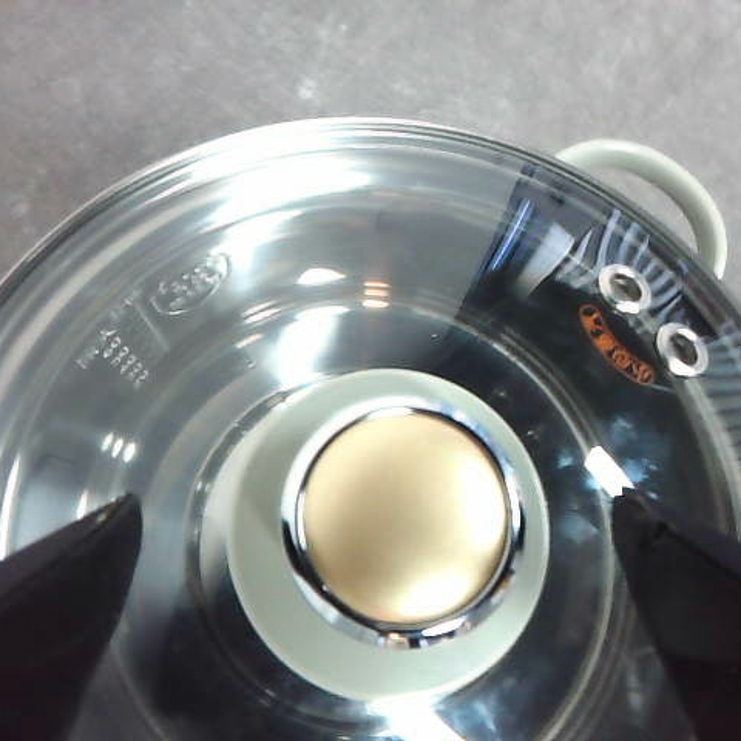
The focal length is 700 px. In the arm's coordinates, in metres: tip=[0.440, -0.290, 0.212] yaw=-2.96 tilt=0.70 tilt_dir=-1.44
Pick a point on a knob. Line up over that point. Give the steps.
Knob: pixel (399, 527)
Going straight down, the gripper lands at: (378, 513)
Gap right in the image ~ 0.003 m
Gap up in the image ~ -0.004 m
Image right, in the arm's axes = (cos(yaw), sin(yaw)) = (cos(-2.96), sin(-2.96)) = (-0.984, -0.181)
Image up, in the arm's axes = (-sin(yaw), cos(yaw)) = (0.181, -0.984)
Move = gap right * image right + gap up * image up = 0.003 * (-0.984, -0.181) + (-0.004) * (0.181, -0.984) = (-0.004, 0.003) m
New position = tip + move = (0.440, -0.290) + (-0.004, 0.003) = (0.436, -0.287) m
Length of the move = sqrt((-0.004)**2 + 0.003**2) = 0.005 m
Lined up before the move (within 0.02 m)? 0.005 < 0.02, so yes
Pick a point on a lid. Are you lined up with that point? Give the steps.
Lid: pixel (184, 355)
Going straight down, the gripper lands at: (378, 513)
Gap right in the image ~ -0.060 m
Gap up in the image ~ 0.062 m
Image right, in the arm's axes = (cos(yaw), sin(yaw)) = (cos(-2.96), sin(-2.96)) = (-0.984, -0.181)
Image up, in the arm's axes = (-sin(yaw), cos(yaw)) = (0.181, -0.984)
Move = gap right * image right + gap up * image up = -0.060 * (-0.984, -0.181) + 0.062 * (0.181, -0.984) = (0.070, -0.050) m
New position = tip + move = (0.440, -0.290) + (0.070, -0.050) = (0.510, -0.340) m
Length of the move = sqrt(0.070**2 + (-0.050)**2) = 0.086 m
Lined up (within 0.02 m)? 0.086 >= 0.02, so no
